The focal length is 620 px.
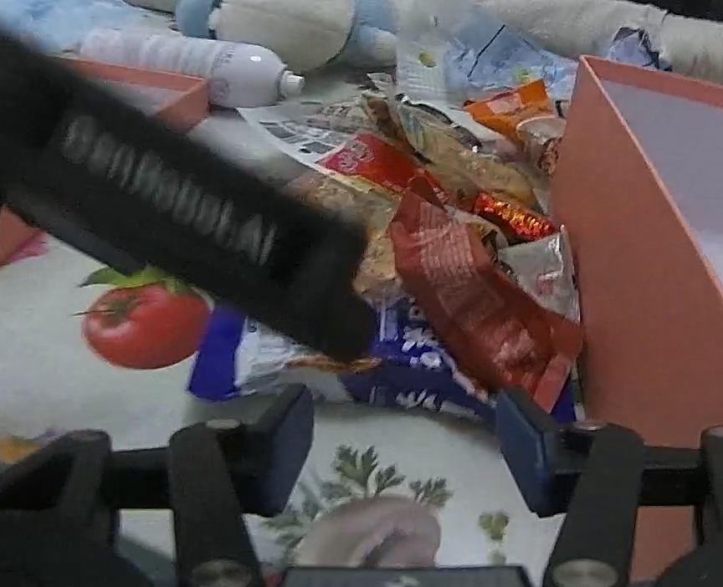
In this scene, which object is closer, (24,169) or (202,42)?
(24,169)

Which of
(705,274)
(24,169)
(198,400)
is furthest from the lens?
(198,400)

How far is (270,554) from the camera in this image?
217 millimetres

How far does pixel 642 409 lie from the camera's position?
0.209m

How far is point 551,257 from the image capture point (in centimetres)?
33.1

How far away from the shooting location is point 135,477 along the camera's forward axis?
0.291 feet

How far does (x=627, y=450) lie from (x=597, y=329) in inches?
8.06

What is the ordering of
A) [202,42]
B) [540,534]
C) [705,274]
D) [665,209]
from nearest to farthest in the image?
[705,274] → [665,209] → [540,534] → [202,42]

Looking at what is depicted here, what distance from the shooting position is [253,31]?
528 millimetres

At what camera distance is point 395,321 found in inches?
11.55

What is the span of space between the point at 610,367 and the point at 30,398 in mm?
262

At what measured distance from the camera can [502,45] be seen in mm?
611

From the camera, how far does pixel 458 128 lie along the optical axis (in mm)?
480

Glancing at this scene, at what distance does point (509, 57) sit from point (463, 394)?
470mm

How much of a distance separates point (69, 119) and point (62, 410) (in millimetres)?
209

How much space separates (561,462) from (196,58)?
50.4 centimetres

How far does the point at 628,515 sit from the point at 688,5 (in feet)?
3.010

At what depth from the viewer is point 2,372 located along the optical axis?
26.7cm

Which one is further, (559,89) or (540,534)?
(559,89)

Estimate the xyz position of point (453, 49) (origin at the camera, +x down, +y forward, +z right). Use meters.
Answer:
(-0.251, 0.603, 0.093)

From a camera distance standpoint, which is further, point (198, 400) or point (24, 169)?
point (198, 400)

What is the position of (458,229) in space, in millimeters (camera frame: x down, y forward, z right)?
(-30, 288, 45)

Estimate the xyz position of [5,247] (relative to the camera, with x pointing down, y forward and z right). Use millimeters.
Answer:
(-24, 329, -214)
